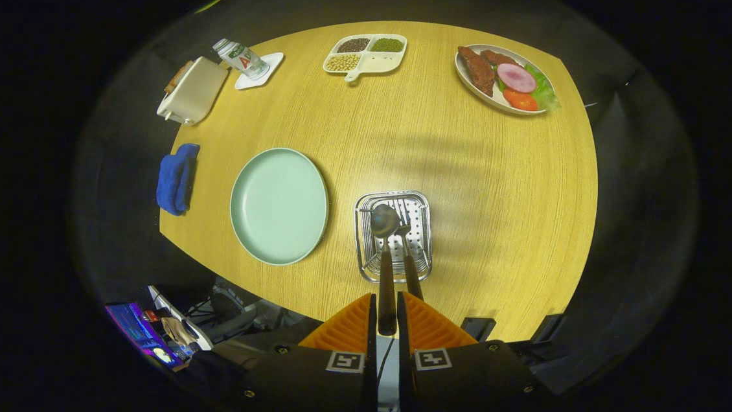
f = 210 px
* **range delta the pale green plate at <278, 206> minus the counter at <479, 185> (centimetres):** 6.7
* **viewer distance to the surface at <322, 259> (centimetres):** 32.8
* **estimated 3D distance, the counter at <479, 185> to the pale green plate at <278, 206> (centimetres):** 32.7
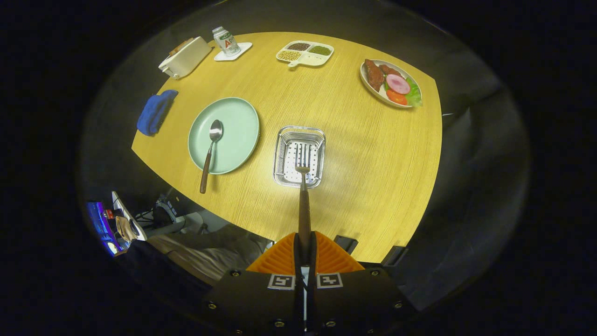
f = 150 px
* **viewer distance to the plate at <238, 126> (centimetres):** 33.4
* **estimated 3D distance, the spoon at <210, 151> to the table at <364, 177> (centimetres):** 36.3
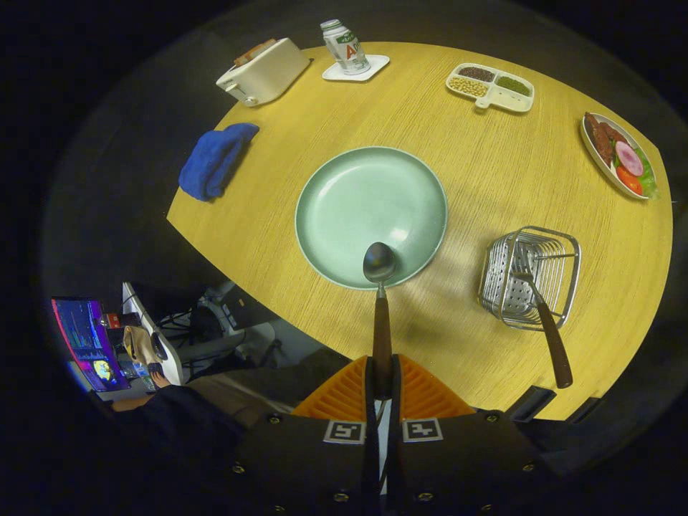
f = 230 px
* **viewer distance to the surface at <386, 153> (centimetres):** 29.8
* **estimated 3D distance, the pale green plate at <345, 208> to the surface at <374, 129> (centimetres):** 17.0
